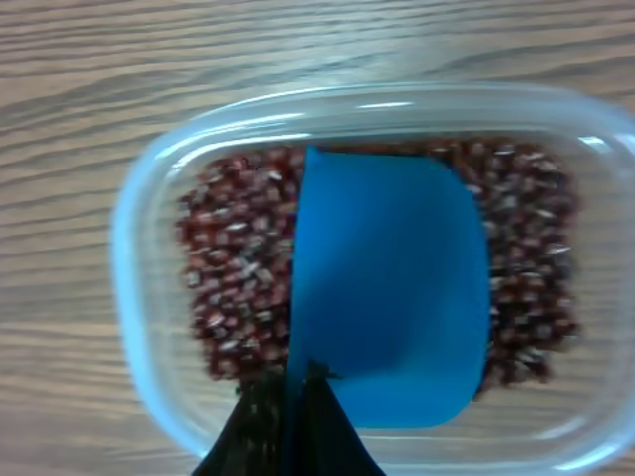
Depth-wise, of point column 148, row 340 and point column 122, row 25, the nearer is point column 122, row 25.
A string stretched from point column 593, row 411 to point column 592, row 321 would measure 2 inches.
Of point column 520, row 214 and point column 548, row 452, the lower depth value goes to point column 520, row 214.
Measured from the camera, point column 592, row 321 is 8 inches away.
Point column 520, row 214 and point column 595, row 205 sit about 2 inches from each other.
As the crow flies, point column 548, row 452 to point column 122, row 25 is 11 inches.
